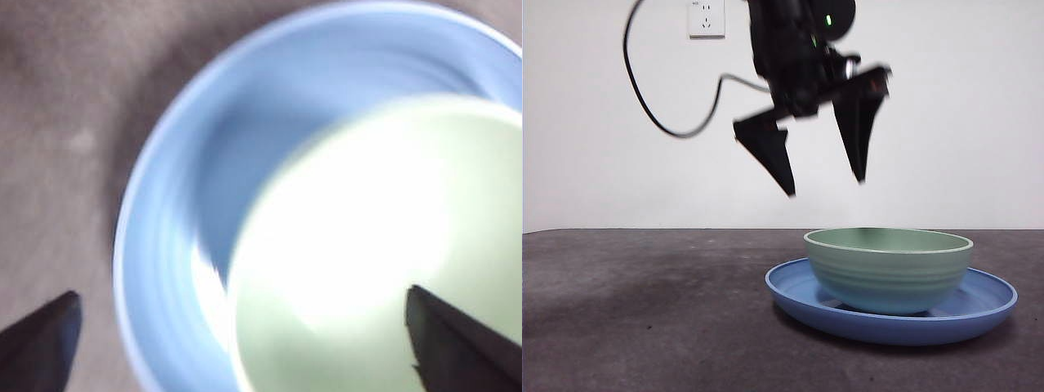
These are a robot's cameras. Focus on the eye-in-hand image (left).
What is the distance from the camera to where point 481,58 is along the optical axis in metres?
0.210

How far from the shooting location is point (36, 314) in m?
0.108

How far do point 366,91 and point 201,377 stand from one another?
0.450ft

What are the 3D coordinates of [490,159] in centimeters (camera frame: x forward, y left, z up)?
(19.4, -8.4, 1.4)

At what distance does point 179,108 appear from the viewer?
0.187 meters

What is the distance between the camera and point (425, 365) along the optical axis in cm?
11.3

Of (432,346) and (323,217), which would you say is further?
(323,217)

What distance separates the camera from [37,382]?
102mm

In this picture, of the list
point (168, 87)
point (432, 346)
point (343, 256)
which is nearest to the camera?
point (432, 346)

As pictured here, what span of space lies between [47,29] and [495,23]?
183 mm

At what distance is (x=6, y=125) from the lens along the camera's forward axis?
0.196m

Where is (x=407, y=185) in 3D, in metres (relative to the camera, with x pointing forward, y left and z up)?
(0.223, -0.062, 0.004)

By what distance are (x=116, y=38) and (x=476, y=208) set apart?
0.522ft

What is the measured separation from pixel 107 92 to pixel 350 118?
99 mm

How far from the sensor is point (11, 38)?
190mm

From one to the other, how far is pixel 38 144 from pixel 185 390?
11.4 centimetres

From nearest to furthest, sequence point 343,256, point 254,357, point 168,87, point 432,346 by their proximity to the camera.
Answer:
1. point 432,346
2. point 254,357
3. point 168,87
4. point 343,256

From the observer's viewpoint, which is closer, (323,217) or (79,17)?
(79,17)

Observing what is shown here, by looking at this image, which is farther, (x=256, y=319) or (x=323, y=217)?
(x=323, y=217)

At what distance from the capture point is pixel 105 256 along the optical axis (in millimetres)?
214

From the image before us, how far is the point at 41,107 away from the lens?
19.7 centimetres

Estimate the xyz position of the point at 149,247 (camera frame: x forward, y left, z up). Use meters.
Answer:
(0.201, 0.043, -0.020)
